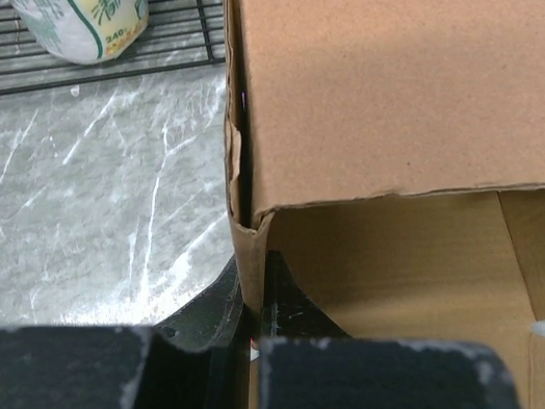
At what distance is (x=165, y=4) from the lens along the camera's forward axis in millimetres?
387

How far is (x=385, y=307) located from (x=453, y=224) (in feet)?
0.141

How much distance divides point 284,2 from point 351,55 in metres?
0.019

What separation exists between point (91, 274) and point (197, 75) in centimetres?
19.2

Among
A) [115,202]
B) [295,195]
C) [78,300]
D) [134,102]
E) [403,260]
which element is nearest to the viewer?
[295,195]

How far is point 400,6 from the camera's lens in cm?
7.6

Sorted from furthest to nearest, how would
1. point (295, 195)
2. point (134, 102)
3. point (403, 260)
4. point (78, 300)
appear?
point (134, 102) > point (78, 300) > point (403, 260) > point (295, 195)

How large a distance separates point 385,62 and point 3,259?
0.335 meters

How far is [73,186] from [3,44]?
5.97 inches

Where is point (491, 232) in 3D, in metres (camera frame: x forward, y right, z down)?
(0.157, 0.086, 0.011)

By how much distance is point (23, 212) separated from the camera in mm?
322

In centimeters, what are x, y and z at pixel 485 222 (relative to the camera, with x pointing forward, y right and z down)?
(15.9, 8.4, 0.7)

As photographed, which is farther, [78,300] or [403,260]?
[78,300]

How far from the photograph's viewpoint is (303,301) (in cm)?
9.4

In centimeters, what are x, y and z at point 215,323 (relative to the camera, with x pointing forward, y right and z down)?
(8.1, -1.1, 2.4)

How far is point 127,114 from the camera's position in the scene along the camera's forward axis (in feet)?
1.156

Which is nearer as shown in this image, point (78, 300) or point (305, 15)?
point (305, 15)

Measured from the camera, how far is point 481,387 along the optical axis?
0.100 feet

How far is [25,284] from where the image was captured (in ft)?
1.001

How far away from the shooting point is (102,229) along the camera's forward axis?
0.321m

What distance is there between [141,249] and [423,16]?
28.4 cm

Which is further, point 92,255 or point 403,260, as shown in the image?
point 92,255

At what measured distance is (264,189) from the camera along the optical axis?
2.42 inches
